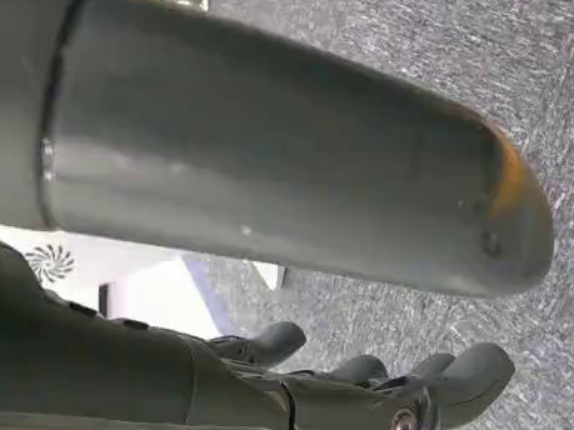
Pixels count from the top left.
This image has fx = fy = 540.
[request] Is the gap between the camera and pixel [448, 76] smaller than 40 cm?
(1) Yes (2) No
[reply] (2)
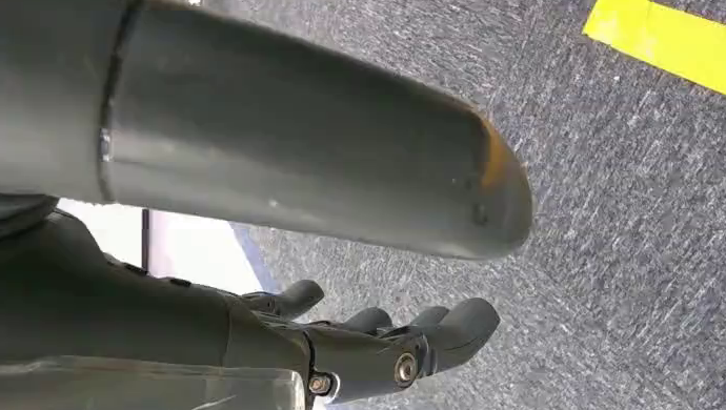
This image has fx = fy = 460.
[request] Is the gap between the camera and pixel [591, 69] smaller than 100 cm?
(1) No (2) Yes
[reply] (2)
